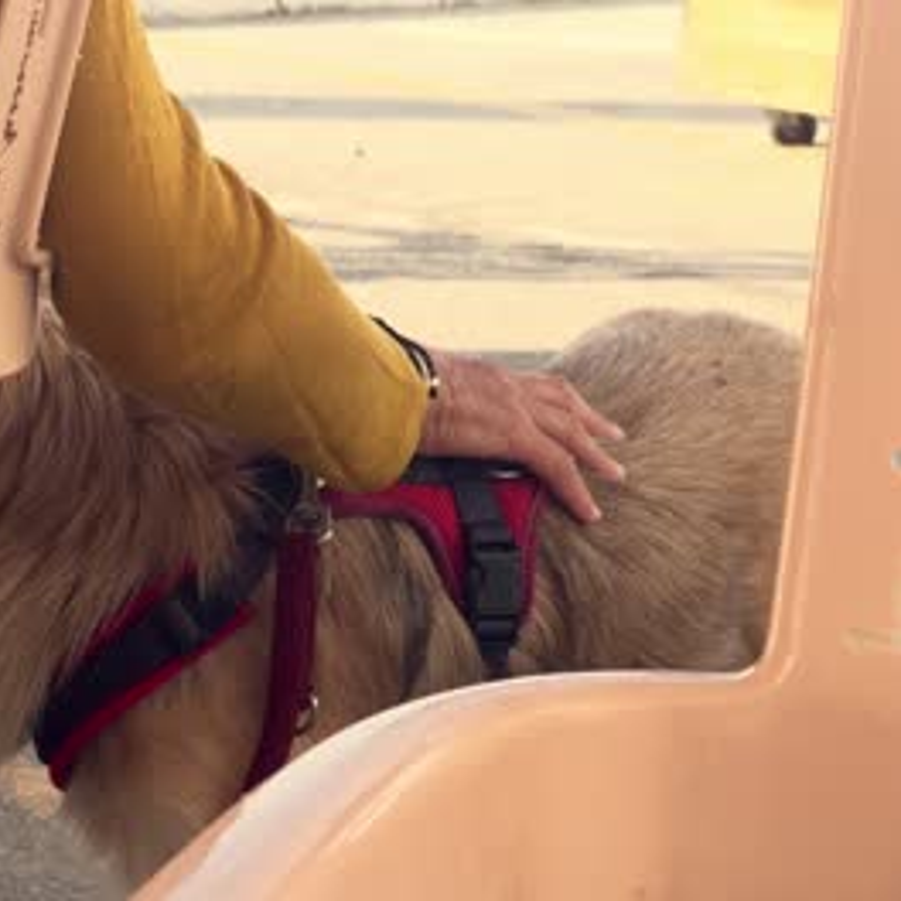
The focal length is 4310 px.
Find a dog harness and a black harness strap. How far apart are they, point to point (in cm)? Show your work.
Dog harness: pixel (291, 544), depth ≈ 279.8 cm
Black harness strap: pixel (172, 619), depth ≈ 284.8 cm
Difference in the image plane ≈ 9.2 cm
Depth difference = 284.8 − 279.8 = 5.0 cm
Straight-line distance = √(difference in the image plane² + depth difference²) = √(9.2² + 5.0²) = 10.5 cm
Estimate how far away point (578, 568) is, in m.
2.938
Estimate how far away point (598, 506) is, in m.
2.965
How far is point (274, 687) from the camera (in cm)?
279.3
